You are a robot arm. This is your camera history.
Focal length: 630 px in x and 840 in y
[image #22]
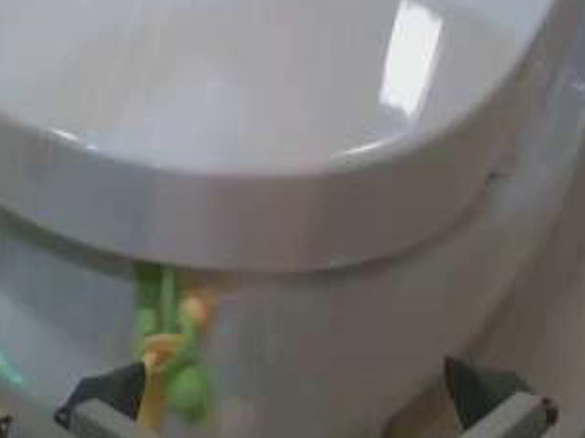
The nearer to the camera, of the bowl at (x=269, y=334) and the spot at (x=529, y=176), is the bowl at (x=269, y=334).
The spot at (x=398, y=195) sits 30.5cm from the camera.
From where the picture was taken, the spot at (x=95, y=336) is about 29.5cm away.
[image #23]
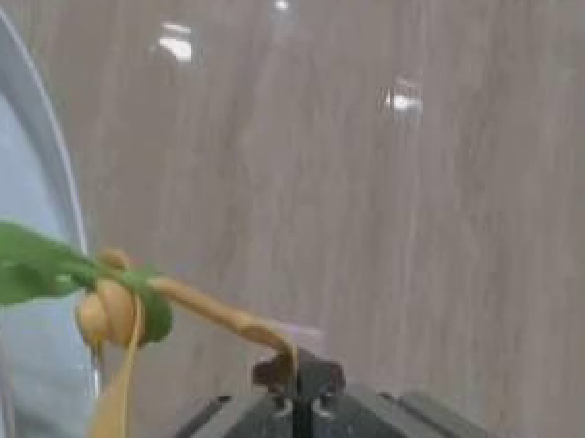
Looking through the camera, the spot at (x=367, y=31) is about 69.5cm away.
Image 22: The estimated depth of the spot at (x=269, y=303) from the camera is 29.6cm.
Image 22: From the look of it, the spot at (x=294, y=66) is 32.2cm from the camera.
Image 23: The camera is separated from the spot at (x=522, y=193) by 69.0cm.
